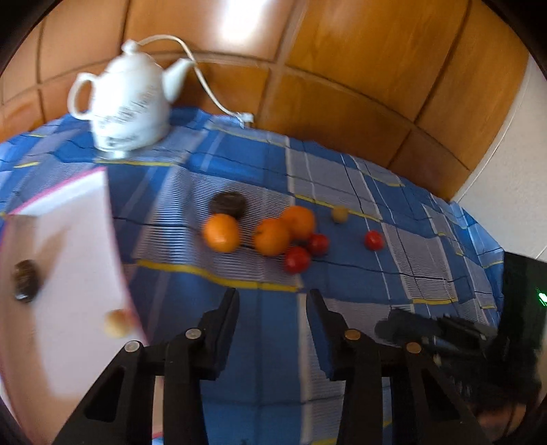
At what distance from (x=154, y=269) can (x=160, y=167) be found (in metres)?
0.163

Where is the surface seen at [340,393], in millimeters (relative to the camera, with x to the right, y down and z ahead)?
(63, 141, 146)

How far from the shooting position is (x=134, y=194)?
0.735ft

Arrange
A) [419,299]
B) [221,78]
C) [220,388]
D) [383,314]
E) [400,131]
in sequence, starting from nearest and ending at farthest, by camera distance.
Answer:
[220,388]
[383,314]
[419,299]
[221,78]
[400,131]

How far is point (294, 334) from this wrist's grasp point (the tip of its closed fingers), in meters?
0.071

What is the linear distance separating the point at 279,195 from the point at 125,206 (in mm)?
208

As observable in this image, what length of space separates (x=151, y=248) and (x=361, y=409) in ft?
0.699

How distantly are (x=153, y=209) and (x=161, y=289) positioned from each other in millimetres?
103

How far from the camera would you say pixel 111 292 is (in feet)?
0.479

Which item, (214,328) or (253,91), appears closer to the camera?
(214,328)

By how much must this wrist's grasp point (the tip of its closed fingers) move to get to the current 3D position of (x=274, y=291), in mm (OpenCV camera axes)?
(2, 16, 68)

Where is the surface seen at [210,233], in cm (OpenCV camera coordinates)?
(-5.8, -0.5, 19.3)

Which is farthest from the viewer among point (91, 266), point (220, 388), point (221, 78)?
point (221, 78)

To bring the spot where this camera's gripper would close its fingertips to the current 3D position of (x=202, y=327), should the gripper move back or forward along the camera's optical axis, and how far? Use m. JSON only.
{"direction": "back", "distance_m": 0.050}

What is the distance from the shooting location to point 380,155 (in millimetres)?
496

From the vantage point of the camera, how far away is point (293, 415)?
0.414 ft

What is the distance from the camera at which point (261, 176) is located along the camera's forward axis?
1.020 feet

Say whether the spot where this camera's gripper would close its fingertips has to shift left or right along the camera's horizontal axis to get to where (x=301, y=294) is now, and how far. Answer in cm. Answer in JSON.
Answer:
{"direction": "right", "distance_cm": 2.9}

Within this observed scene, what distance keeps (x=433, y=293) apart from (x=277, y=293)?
273 millimetres

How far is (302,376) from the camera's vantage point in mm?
151

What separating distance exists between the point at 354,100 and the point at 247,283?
0.464 metres

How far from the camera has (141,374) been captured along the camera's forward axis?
0.053 m

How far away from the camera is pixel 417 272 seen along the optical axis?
28.7 centimetres

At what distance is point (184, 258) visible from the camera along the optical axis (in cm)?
18.7

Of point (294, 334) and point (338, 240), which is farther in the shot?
point (338, 240)

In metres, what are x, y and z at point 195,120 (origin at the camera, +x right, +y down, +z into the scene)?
(-0.169, -0.261, 0.390)

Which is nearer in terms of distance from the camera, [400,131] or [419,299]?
[419,299]
